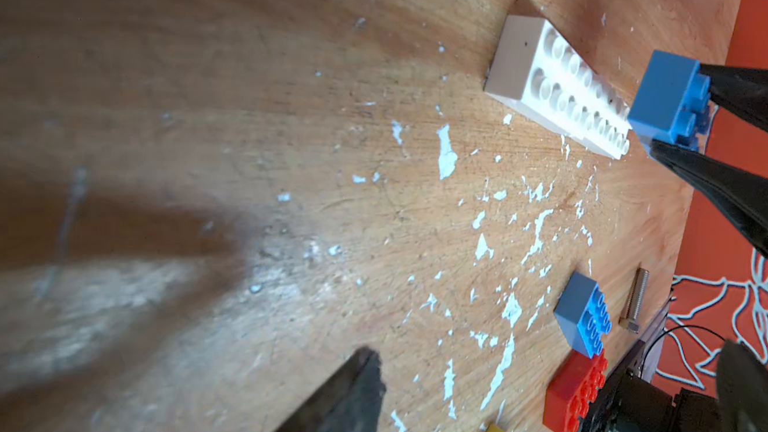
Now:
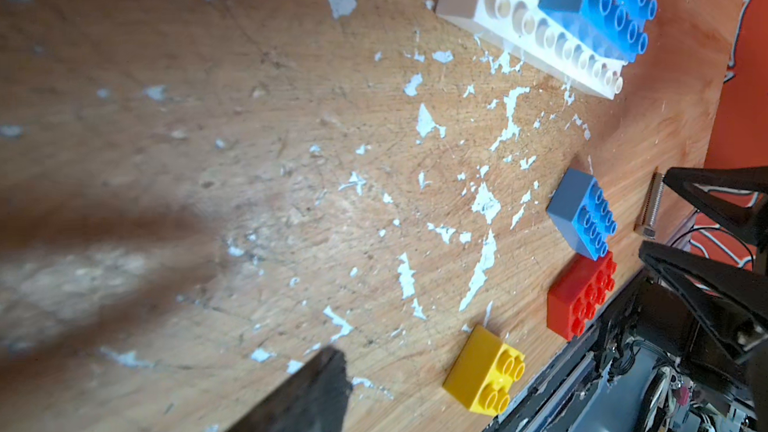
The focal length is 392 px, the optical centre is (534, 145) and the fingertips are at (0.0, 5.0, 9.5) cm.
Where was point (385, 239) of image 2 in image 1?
[441, 347]
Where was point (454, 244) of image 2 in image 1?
[485, 348]
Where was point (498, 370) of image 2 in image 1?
out of view
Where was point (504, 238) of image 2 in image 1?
[521, 339]
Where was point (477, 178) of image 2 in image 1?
[509, 289]
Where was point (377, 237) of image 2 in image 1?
[436, 346]
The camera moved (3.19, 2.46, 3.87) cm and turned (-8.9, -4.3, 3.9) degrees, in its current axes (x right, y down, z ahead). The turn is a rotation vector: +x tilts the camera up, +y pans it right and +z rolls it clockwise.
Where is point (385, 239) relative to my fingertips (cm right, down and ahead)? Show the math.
Same point in image 1: (441, 347)
Lens distortion: small
Corrected for the turn = (441, 347) rotated by (8.9, 4.3, -3.9) degrees = (487, 277)
Parallax in x = 487 - 385 = 102 px
Pixels from centre = 487 - 534 = -47 px
Depth = (focal length * move right - pixels from centre * move ahead) / parallax = (392 * 3.19 - (-47) * 3.87) / 102 = (1250.48 - (-181.89)) / 102 = 1432.37 / 102 = 14.0 cm
Right of the camera ~ -5.3 cm
Down from the camera ~ 3.1 cm
From the fingertips = (right, down, depth) - fingertips = (-5.3, 3.1, 14.0) - (0.0, 5.0, 9.5) = (-5.3, -1.9, 4.5) cm
If I closed now, would that point be between the fingertips? no
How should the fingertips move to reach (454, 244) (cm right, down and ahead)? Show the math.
Same point in image 1: (485, 348)
Lens distortion: small
Corrected for the turn = (485, 348) rotated by (8.9, 4.3, -3.9) degrees = (528, 277)
Parallax in x = 528 - 454 = 74 px
Pixels from centre = 528 - 534 = -6 px
Depth = (focal length * move right - pixels from centre * move ahead) / parallax = (392 * 3.19 - (-6) * 3.87) / 74 = (1250.48 - (-23.22)) / 74 = 1273.7 / 74 = 17.2 cm
Right of the camera ~ -3.5 cm
Down from the camera ~ 4.1 cm
From the fingertips = (right, down, depth) - fingertips = (-3.5, 4.1, 17.2) - (0.0, 5.0, 9.5) = (-3.5, -0.9, 7.7) cm
If I closed now, would that point be between the fingertips? no
